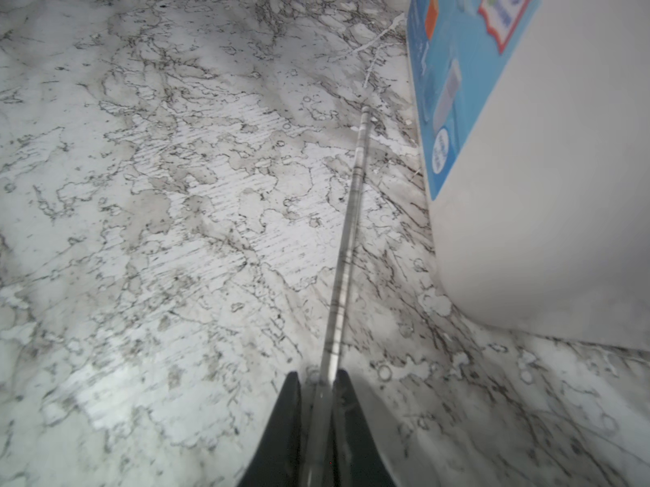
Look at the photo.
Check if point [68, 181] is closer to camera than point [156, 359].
No

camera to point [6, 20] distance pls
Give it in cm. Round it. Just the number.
20

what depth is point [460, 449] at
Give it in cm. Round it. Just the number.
10

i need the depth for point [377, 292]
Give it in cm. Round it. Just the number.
12

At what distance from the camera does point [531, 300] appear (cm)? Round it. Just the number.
9

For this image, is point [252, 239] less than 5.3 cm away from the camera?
No

